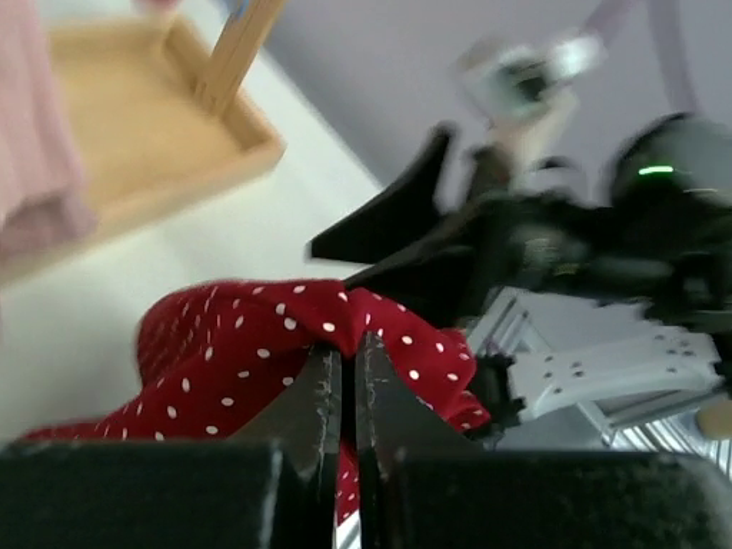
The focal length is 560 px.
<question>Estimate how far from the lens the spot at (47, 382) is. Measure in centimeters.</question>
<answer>47.1 centimeters</answer>
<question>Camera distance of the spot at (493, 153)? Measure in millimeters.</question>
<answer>320 millimeters</answer>
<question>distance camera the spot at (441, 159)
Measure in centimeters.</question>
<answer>34.9 centimeters</answer>
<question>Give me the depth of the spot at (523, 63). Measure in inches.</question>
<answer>11.1 inches</answer>
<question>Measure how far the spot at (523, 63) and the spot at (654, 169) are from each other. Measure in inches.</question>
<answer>3.3 inches</answer>
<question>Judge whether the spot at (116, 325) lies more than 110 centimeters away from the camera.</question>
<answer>Nope</answer>
